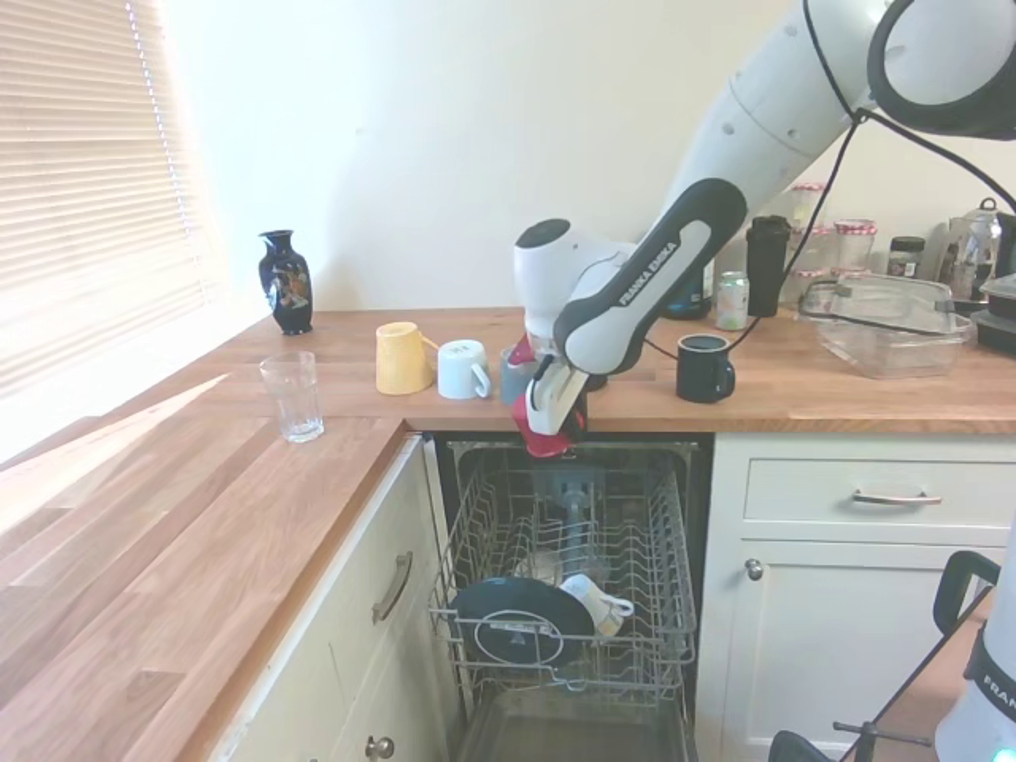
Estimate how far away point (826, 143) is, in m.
0.553
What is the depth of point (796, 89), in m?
0.520
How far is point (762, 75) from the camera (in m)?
0.535
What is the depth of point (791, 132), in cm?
54.0
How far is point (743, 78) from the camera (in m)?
0.554
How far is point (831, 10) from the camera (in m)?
0.493
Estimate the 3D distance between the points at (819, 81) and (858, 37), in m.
0.037
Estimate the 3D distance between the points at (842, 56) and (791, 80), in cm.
3.8
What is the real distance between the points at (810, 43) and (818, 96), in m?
0.040
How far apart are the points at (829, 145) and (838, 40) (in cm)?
9.2
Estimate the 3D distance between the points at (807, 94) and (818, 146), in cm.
5.3
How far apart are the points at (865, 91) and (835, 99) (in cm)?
2.4
